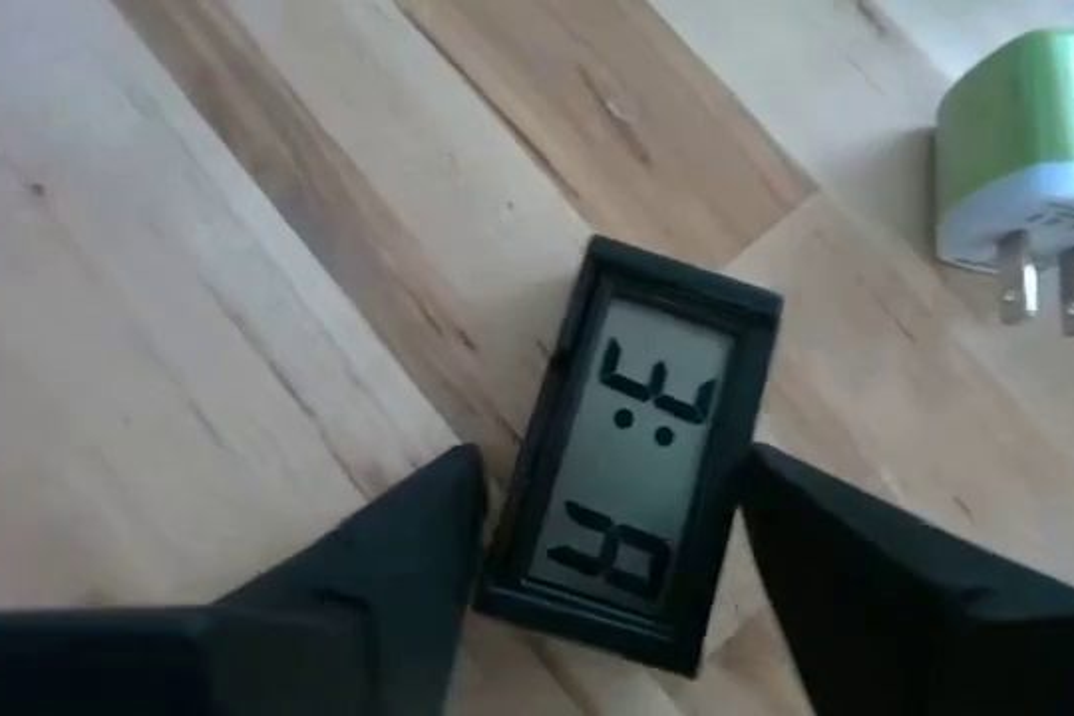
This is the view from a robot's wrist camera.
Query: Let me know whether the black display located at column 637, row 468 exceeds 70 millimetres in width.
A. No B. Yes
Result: A
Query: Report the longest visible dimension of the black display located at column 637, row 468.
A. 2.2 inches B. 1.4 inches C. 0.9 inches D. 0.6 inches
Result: A
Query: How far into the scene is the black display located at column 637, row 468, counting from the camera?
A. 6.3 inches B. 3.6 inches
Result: B
